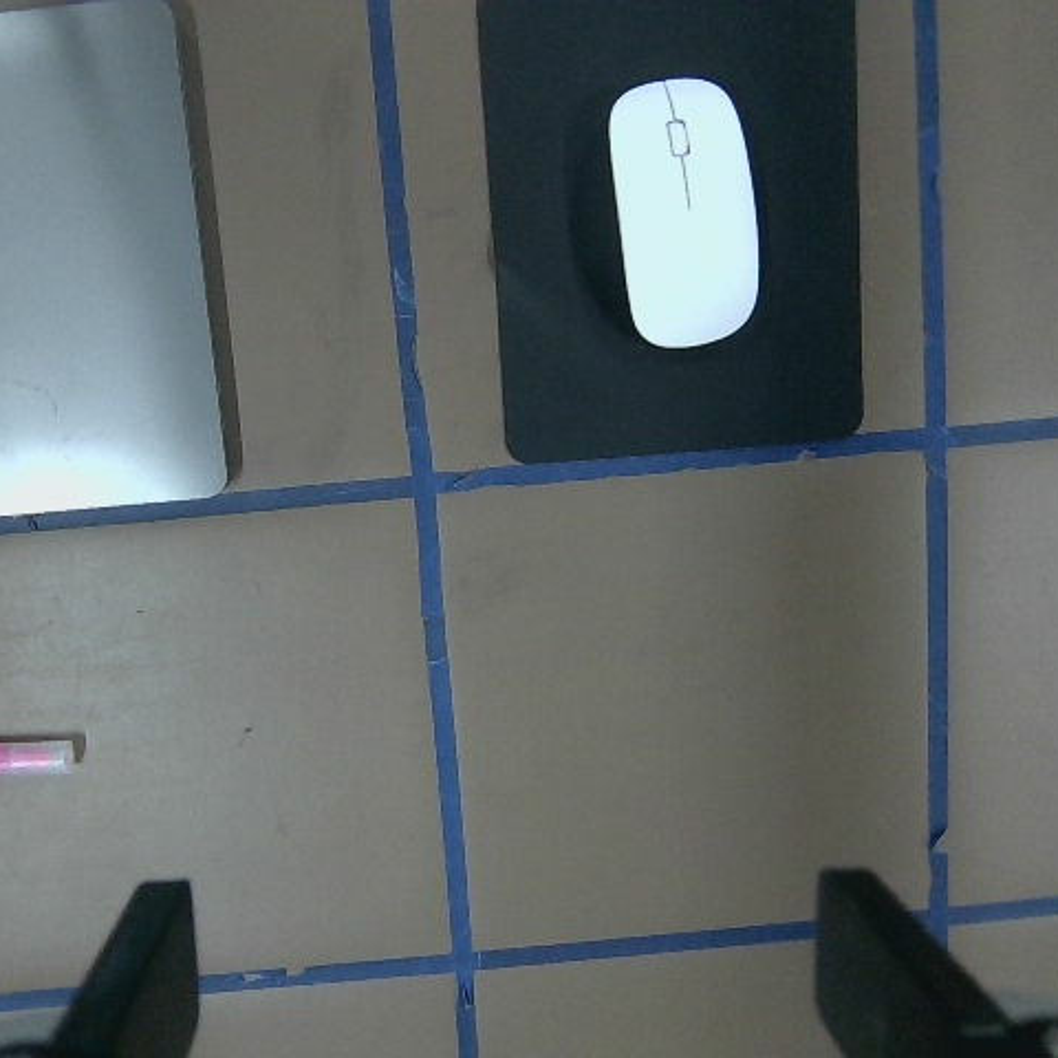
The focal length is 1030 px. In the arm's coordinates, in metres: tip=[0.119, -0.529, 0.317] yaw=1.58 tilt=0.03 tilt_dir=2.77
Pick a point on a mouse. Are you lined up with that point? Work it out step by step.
Mouse: pixel (684, 214)
Spot straight below the gripper: (444, 592)
Offset right in the image ≈ 0.104 m
Offset up in the image ≈ 0.165 m
Image right, in the arm's axes = (cos(yaw), sin(yaw)) = (cos(1.58), sin(1.58)) = (-0.009, 1.000)
Image up, in the arm's axes = (-sin(yaw), cos(yaw)) = (-1.000, -0.009)
Move = offset right * image right + offset up * image up = 0.104 * (-0.009, 1.000) + 0.165 * (-1.000, -0.009) = (-0.166, 0.103) m
Goal = tip + move = (0.119, -0.529) + (-0.166, 0.103) = (-0.047, -0.426) m
Distance to move = sqrt((-0.166)^2 + 0.103^2) = 0.195 m
Lined up (within 0.02 m)? 0.195 >= 0.02, so no
